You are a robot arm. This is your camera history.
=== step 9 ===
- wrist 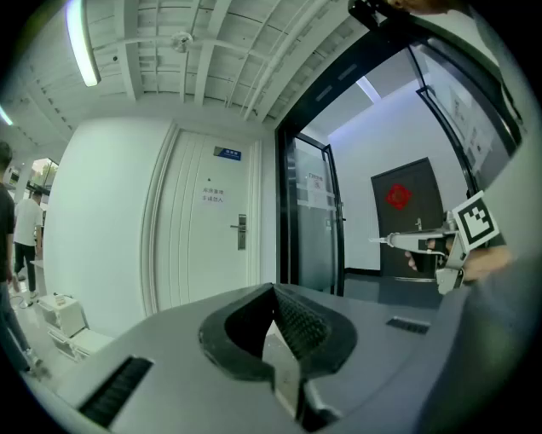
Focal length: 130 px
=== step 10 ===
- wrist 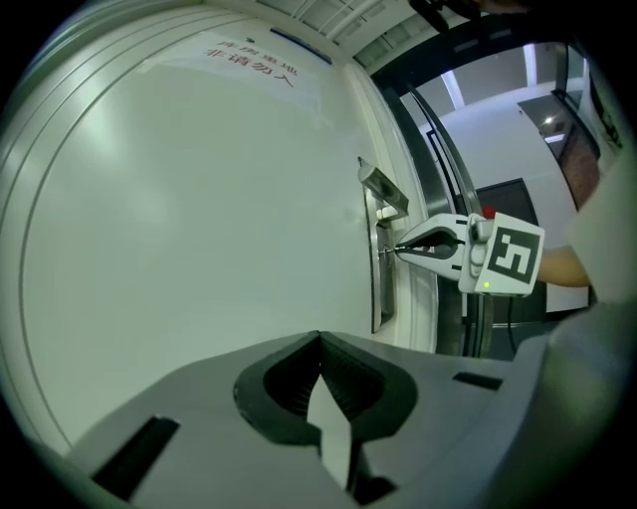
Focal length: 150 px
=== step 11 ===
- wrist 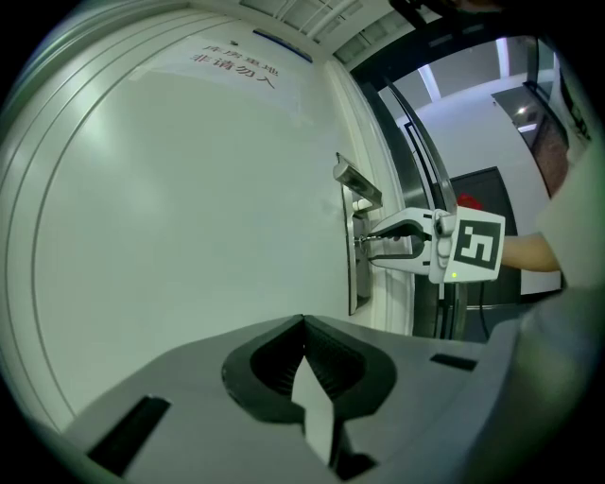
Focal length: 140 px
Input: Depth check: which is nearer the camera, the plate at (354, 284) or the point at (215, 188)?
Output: The point at (215, 188)
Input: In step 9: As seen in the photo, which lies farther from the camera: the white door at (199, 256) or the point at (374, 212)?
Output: The point at (374, 212)
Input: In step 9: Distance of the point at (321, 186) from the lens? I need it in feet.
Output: Around 5.5 feet
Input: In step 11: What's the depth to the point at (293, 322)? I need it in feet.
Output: Around 0.3 feet
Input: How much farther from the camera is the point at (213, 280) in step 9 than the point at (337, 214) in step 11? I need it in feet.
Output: 2.5 feet
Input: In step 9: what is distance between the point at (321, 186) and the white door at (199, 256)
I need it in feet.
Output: Around 5.4 feet
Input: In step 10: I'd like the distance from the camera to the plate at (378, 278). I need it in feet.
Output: Around 0.8 feet
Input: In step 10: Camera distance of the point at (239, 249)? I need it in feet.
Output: Around 0.4 feet
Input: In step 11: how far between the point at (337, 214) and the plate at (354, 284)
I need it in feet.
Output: Around 0.4 feet
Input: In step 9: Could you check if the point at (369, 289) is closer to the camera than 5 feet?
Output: No
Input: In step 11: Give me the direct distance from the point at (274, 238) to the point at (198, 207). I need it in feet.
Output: Around 0.3 feet
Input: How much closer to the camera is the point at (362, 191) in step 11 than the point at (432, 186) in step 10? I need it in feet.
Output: 1.0 feet
